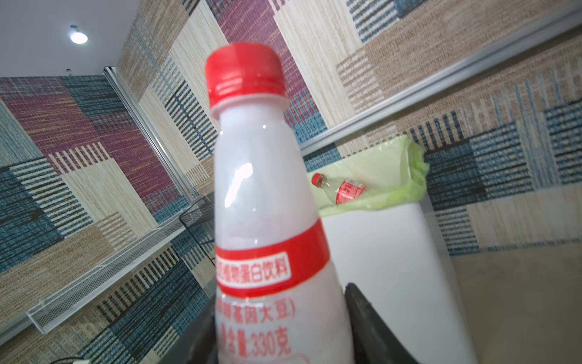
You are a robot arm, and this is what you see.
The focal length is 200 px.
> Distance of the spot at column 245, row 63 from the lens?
66 mm.
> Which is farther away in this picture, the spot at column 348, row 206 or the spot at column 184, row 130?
The spot at column 184, row 130.
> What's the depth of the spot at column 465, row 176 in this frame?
443 mm.
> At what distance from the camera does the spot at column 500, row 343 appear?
325 mm.
